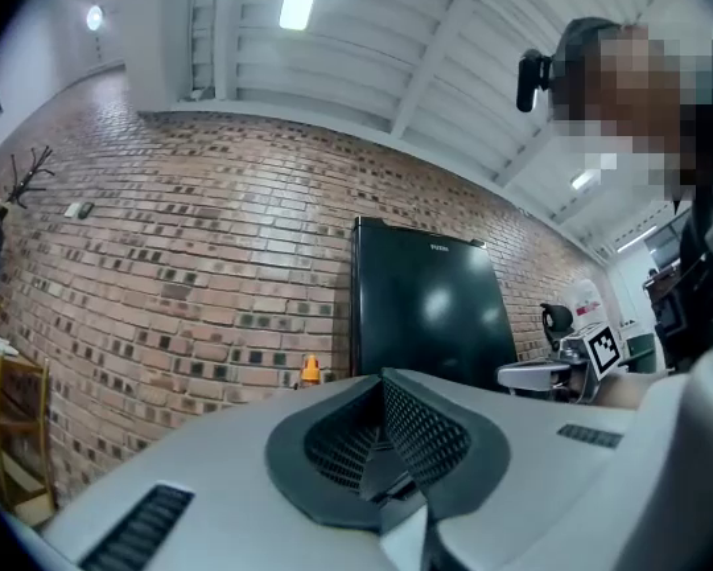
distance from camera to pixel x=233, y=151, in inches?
36.1 in
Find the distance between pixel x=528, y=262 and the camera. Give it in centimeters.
132.5 cm
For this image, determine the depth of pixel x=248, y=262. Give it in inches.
28.1 in
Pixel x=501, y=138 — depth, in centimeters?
149.9 cm
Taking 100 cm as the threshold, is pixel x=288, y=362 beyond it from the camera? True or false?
false
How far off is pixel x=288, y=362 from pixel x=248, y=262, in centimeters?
39.4 cm
